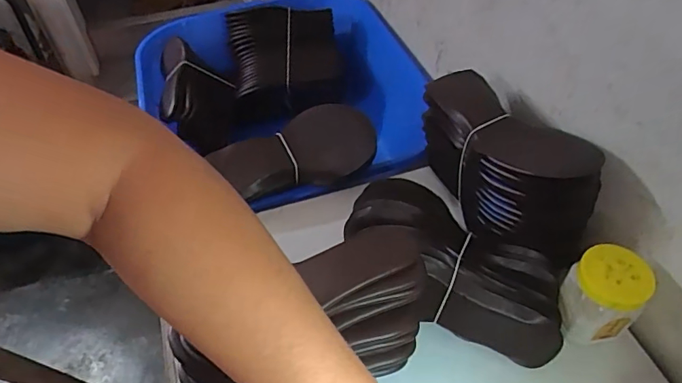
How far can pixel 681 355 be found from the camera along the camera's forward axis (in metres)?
0.526

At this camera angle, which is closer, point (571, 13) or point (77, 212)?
point (77, 212)

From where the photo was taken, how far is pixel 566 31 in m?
0.578

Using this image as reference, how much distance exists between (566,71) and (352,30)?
620 millimetres

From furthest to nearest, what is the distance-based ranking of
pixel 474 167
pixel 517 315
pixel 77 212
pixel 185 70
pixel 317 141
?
pixel 185 70, pixel 317 141, pixel 474 167, pixel 517 315, pixel 77 212

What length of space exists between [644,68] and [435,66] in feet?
1.527

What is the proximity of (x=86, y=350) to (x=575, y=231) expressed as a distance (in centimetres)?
134.4

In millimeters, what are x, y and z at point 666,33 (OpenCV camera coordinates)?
(307, -149, 463)

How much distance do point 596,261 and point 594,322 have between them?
0.070 m

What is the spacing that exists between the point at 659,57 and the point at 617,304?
0.813 ft

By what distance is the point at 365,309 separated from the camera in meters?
0.476

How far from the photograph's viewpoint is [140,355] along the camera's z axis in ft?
4.432

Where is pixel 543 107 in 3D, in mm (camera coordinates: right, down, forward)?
(262, -108, 633)

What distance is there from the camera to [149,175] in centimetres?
25.2

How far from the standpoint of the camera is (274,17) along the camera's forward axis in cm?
101.3

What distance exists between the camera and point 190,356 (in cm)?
47.6

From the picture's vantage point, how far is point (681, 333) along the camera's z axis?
52.1 centimetres

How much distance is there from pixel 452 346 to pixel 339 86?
1.989ft

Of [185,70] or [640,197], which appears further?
[185,70]

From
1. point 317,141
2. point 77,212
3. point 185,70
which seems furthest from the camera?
point 185,70

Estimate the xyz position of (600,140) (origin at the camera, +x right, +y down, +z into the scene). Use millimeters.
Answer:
(294, -58, 555)

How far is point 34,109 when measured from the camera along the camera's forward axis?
9.15 inches

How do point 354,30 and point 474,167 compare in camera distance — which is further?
point 354,30
